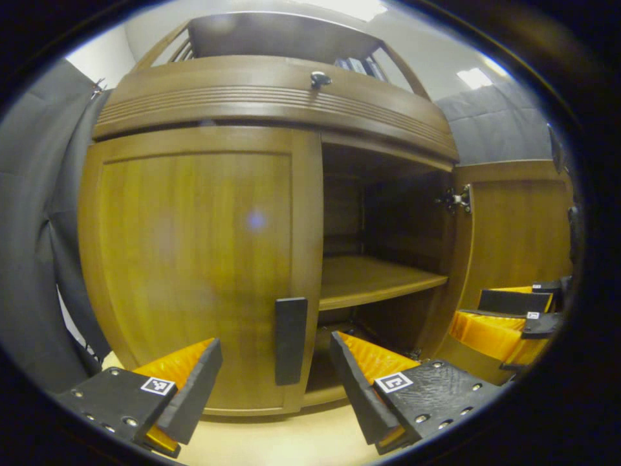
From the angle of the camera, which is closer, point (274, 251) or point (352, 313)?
point (274, 251)

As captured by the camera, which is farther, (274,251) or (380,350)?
(274,251)

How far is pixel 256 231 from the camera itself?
7.61 inches

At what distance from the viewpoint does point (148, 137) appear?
14.3 cm

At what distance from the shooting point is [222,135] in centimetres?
17.4

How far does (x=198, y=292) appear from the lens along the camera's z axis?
0.175 metres

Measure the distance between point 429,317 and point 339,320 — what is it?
375mm

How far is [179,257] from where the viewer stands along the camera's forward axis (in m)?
0.167

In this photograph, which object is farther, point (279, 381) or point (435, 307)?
point (435, 307)

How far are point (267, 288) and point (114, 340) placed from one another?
22.1cm

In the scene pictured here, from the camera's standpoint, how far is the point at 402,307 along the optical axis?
0.454m

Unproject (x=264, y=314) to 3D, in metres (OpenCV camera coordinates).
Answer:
(-0.046, 0.099, 0.201)

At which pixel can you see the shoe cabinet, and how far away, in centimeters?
(273, 96), 19.2 centimeters

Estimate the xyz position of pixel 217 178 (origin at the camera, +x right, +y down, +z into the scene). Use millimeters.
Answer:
(-87, -61, 177)

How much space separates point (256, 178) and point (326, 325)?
24.73 inches

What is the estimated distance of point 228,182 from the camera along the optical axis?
18.1cm

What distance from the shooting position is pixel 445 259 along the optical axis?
0.338 meters

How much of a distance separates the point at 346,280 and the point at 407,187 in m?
0.297
